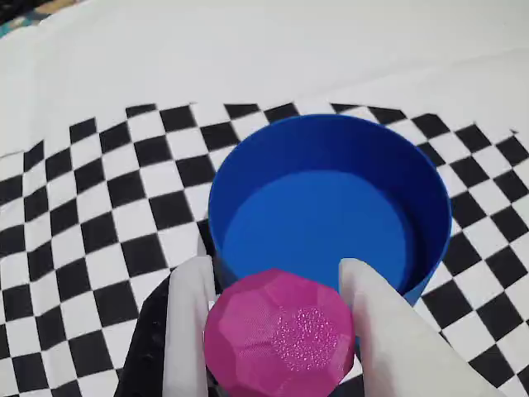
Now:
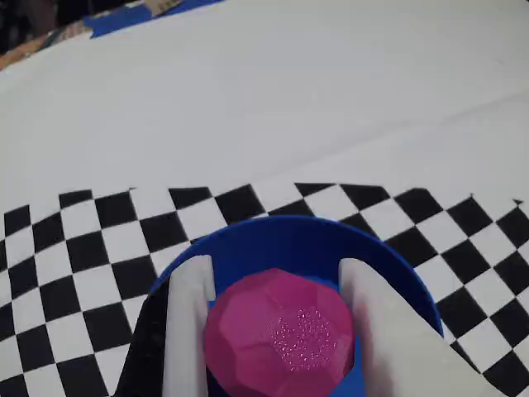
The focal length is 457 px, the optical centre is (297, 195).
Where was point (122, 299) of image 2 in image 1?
[184, 188]
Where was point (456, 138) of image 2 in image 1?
[463, 79]
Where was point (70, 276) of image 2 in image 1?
[137, 171]
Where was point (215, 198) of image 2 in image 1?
[264, 111]
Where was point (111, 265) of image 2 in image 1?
[176, 162]
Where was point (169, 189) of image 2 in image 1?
[224, 104]
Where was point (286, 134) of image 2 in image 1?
[322, 66]
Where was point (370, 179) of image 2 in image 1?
[392, 104]
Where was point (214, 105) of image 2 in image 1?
[260, 42]
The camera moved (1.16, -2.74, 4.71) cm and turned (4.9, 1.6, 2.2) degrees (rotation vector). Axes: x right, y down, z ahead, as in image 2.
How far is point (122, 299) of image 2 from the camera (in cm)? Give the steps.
In image 1: (184, 188)
Lens distortion: too large to triangulate
Depth ~ 18.0 cm
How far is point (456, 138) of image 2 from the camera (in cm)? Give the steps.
In image 1: (463, 79)
Lens distortion: too large to triangulate
Depth ~ 25.5 cm
